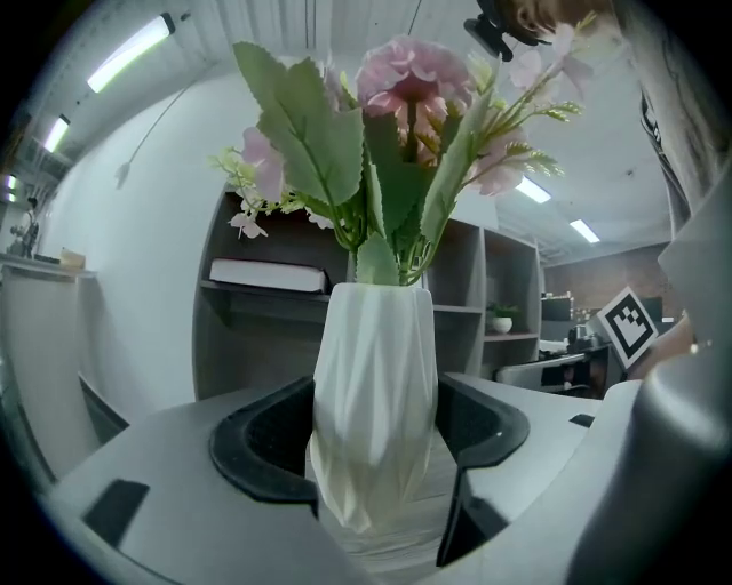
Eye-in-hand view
**Question:** How far into the scene is the point at <313, 387>, counting from the camera?
**Answer:** ~97mm

**Question:** How far into the scene is the white faceted vase at <376, 401>, counting from the camera?
**Answer:** ~80mm

**Question:** How far into the scene is the point at <368, 313>, counting from the camera?
**Answer:** ~89mm

**Question:** How far into the scene is the point at <379, 415>, counting from the camera?
**Answer:** ~79mm

**Question:** How far into the scene is the point at <412, 318>, counting from the camera?
**Answer:** ~89mm

**Question:** How far into the scene is the point at <373, 263>, counting from the camera?
**Answer:** ~100mm

**Question:** What's the depth of the point at <450, 199> in this frame?
**Answer:** ~90mm

